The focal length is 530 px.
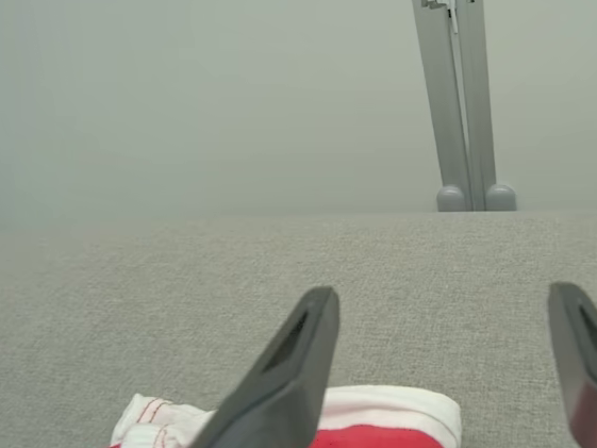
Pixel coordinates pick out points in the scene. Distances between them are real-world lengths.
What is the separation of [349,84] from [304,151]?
12.5 centimetres

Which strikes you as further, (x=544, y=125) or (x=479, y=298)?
(x=544, y=125)

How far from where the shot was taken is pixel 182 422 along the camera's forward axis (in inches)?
9.57

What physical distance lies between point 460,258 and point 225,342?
0.158 metres

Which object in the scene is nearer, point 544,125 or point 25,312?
point 25,312

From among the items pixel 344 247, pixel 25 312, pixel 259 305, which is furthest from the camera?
pixel 25 312

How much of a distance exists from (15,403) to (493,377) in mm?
278

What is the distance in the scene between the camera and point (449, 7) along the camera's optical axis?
0.580 meters

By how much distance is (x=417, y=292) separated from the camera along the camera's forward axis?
31.7 centimetres

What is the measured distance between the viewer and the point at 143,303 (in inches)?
15.65

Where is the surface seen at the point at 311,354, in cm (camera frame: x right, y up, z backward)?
(0.2, -2.2, -9.0)

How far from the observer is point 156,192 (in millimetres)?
934

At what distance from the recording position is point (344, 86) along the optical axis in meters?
0.687

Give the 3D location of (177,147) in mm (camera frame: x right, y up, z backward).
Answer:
(-176, 114, -862)

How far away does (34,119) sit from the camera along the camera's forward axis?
3.137 feet

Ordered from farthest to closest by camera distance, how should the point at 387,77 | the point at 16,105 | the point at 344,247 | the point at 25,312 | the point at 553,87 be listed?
the point at 16,105 > the point at 387,77 > the point at 553,87 > the point at 25,312 > the point at 344,247

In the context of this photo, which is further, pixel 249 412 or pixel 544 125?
pixel 544 125

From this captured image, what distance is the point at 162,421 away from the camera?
9.72 inches

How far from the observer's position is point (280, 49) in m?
0.699

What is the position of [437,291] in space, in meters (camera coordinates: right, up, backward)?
(0.085, -0.041, -0.314)

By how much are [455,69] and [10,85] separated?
701 mm

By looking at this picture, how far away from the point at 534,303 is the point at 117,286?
1.009 ft

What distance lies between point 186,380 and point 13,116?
0.812 meters
